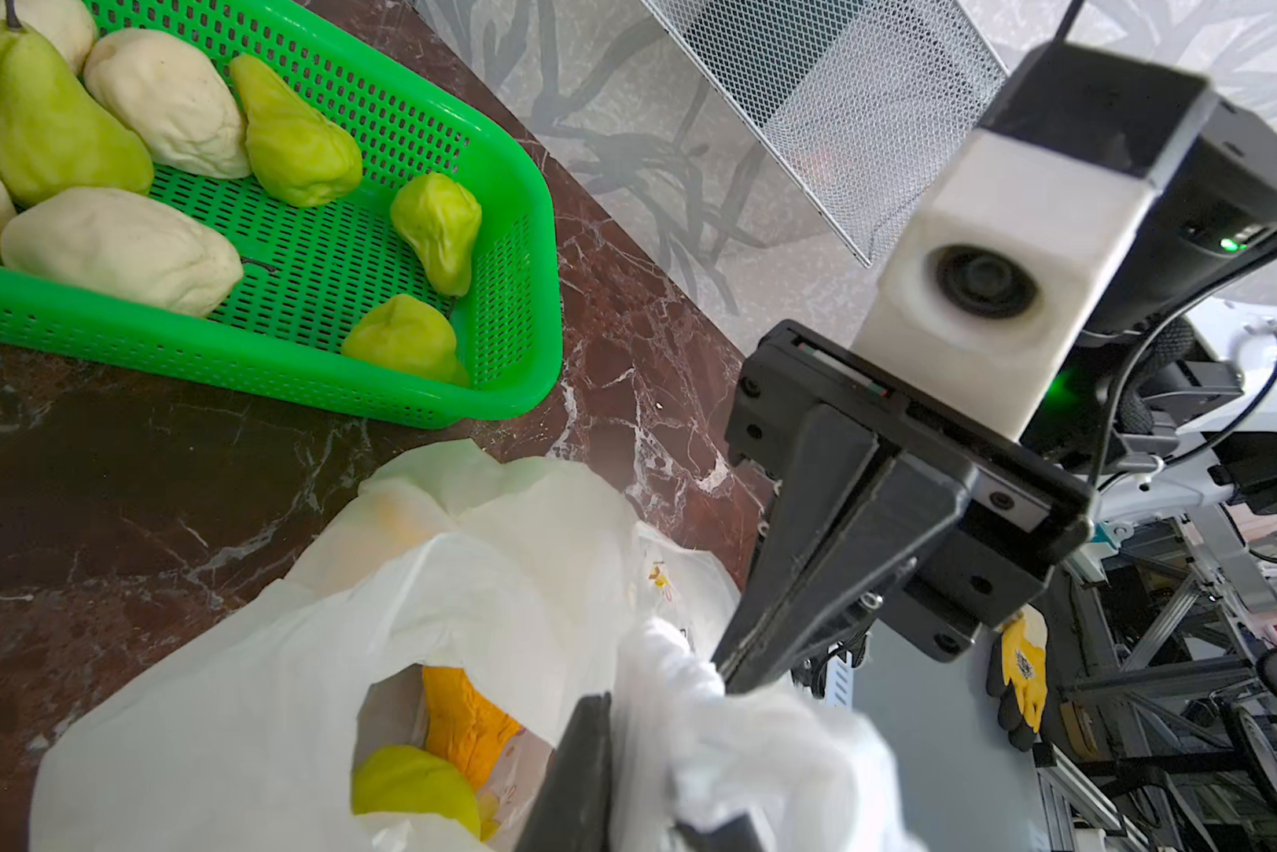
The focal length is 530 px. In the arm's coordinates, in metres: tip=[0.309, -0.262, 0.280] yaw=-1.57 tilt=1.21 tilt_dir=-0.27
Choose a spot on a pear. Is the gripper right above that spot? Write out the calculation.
Pear: pixel (412, 784)
Spot straight below the gripper: (641, 719)
Gap right in the image ≈ 0.019 m, ignoring height (the point only appears left of the landing spot because of the viewpoint)
Gap up in the image ≈ 0.006 m, ignoring height (the point only appears below the landing spot because of the viewpoint)
Image right, in the arm's axes = (cos(yaw), sin(yaw)) = (cos(-1.57), sin(-1.57)) = (0.001, -1.000)
Image up, in the arm's axes = (-sin(yaw), cos(yaw)) = (1.000, 0.001)
Move = gap right * image right + gap up * image up = 0.019 * (0.001, -1.000) + 0.006 * (1.000, 0.001) = (0.006, -0.019) m
New position = tip + move = (0.309, -0.262) + (0.006, -0.019) = (0.315, -0.281) m
Length of the move = sqrt(0.006^2 + (-0.019)^2) = 0.01992 m
Lined up (within 0.02 m)? 0.01992 < 0.02, so yes
